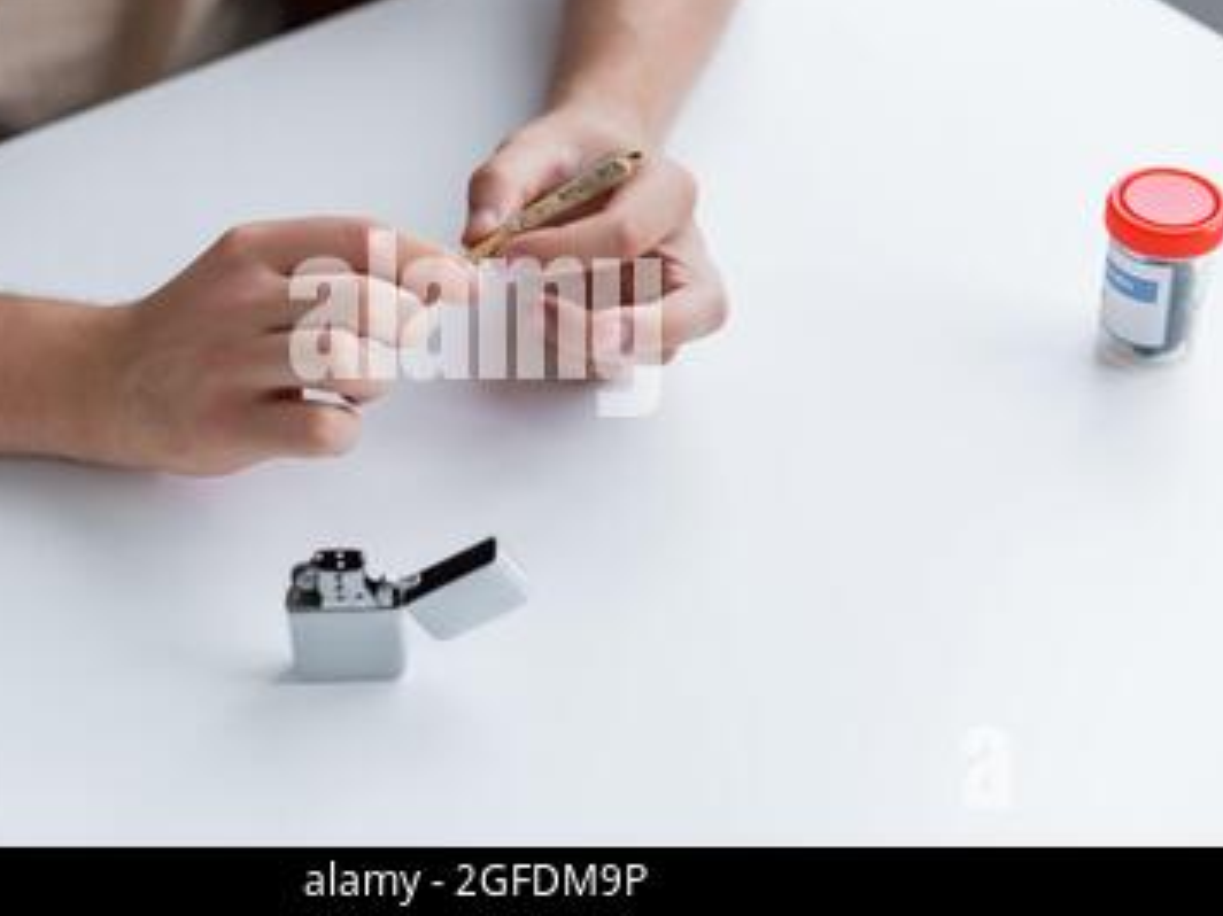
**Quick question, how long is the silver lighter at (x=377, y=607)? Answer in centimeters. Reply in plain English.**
Roughly 8 cm.

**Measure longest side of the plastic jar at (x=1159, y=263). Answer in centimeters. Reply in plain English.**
About 7 cm.

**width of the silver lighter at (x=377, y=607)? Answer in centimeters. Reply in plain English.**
4 cm wide.

